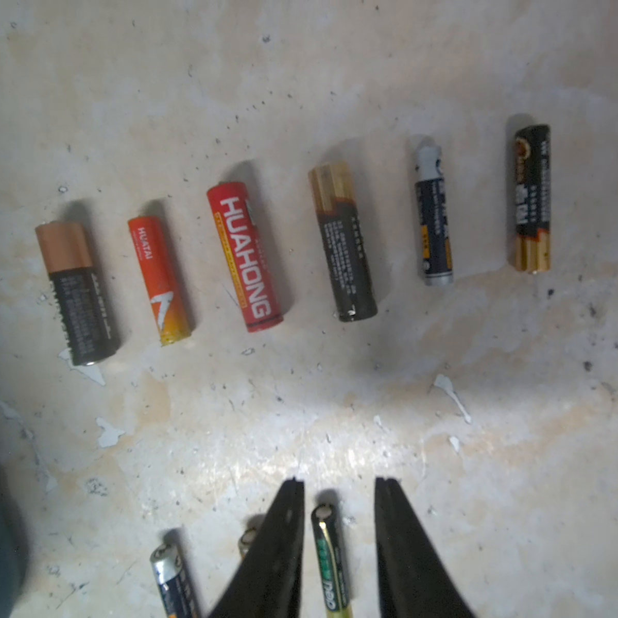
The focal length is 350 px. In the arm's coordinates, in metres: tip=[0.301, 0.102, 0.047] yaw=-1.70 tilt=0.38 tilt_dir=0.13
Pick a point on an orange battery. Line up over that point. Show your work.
Orange battery: pixel (147, 226)
Where the gripper would land: (346, 435)
Gap right in the image: about -0.070 m
Gap up in the image: about 0.073 m
Image right, in the arm's axes = (cos(yaw), sin(yaw)) = (cos(-1.70), sin(-1.70)) = (-0.129, -0.992)
Image up, in the arm's axes = (-sin(yaw), cos(yaw)) = (0.992, -0.129)
Move = gap right * image right + gap up * image up = -0.070 * (-0.129, -0.992) + 0.073 * (0.992, -0.129) = (0.081, 0.060) m
Target = tip + move = (0.301, 0.102) + (0.081, 0.060) = (0.382, 0.162) m
Distance to move = sqrt(0.081^2 + 0.060^2) = 0.101 m
Lined up before moving (within 0.02 m)? 0.101 >= 0.02, so no
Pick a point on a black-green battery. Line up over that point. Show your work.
Black-green battery: pixel (325, 513)
Where the gripper would land: (346, 435)
Gap right in the image: about -0.008 m
Gap up in the image: about -0.027 m
Image right, in the arm's axes = (cos(yaw), sin(yaw)) = (cos(-1.70), sin(-1.70)) = (-0.129, -0.992)
Image up, in the arm's axes = (-sin(yaw), cos(yaw)) = (0.992, -0.129)
Move = gap right * image right + gap up * image up = -0.008 * (-0.129, -0.992) + (-0.027) * (0.992, -0.129) = (-0.026, 0.011) m
Target = tip + move = (0.301, 0.102) + (-0.026, 0.011) = (0.275, 0.113) m
Distance to move = sqrt((-0.026)^2 + 0.011^2) = 0.028 m
Lined up before moving (within 0.02 m)? 0.028 >= 0.02, so no
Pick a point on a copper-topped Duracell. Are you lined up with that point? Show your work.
Copper-topped Duracell: pixel (64, 247)
Where the gripper would land: (346, 435)
Gap right in the image: about -0.099 m
Gap up in the image: about 0.066 m
Image right, in the arm's axes = (cos(yaw), sin(yaw)) = (cos(-1.70), sin(-1.70)) = (-0.129, -0.992)
Image up, in the arm's axes = (-sin(yaw), cos(yaw)) = (0.992, -0.129)
Move = gap right * image right + gap up * image up = -0.099 * (-0.129, -0.992) + 0.066 * (0.992, -0.129) = (0.078, 0.090) m
Target = tip + move = (0.301, 0.102) + (0.078, 0.090) = (0.379, 0.192) m
Distance to move = sqrt(0.078^2 + 0.090^2) = 0.119 m
Lined up (within 0.02 m)? 0.119 >= 0.02, so no
